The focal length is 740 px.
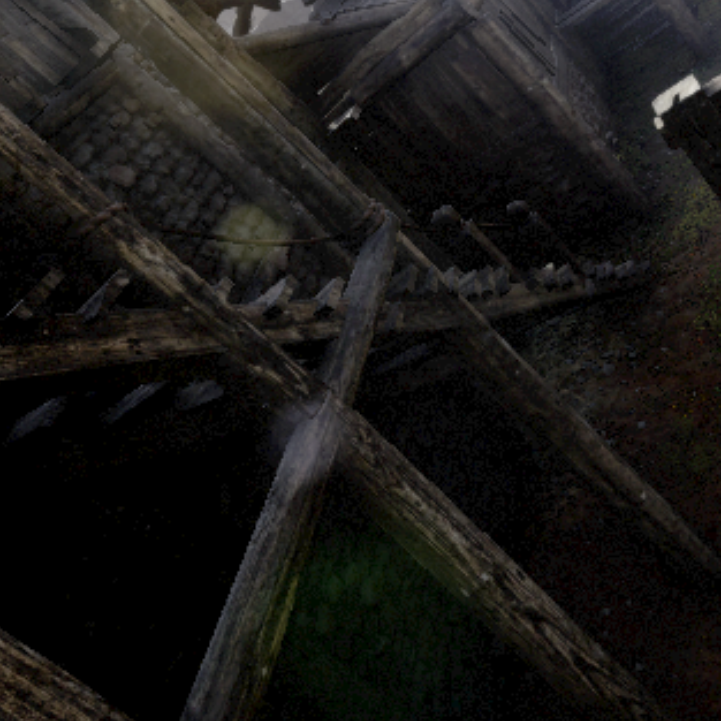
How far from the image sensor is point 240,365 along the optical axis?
4.18 metres

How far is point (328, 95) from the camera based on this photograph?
14.0 meters

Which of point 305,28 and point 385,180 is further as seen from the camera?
point 385,180

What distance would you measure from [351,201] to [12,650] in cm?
440

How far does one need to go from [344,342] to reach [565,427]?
9.66 ft

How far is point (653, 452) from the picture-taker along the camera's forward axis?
9.82 m

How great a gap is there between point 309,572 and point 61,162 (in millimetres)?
4467

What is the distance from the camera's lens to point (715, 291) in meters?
11.0

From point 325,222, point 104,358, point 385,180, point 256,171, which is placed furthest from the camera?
point 385,180

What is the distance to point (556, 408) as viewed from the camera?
701 centimetres

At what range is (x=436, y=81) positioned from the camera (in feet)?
43.8

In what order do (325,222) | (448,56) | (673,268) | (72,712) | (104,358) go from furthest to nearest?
(448,56) > (673,268) > (325,222) > (104,358) > (72,712)

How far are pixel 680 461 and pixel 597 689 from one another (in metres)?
4.76

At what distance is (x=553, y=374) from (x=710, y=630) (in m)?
4.93

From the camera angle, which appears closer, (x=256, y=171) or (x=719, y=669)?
(x=719, y=669)

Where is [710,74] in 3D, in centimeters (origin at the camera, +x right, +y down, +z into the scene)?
(725, -607, 1620)

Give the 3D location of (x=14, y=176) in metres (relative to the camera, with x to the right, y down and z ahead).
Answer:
(-1.79, -0.95, 3.57)

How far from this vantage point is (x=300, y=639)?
6.33m

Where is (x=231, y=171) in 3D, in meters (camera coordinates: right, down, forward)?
(-1.63, -2.35, 8.86)

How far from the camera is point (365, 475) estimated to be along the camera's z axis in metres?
4.54

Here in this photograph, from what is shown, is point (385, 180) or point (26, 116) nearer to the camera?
point (26, 116)

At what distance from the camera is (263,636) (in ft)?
10.9

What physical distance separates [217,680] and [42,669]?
0.79 meters
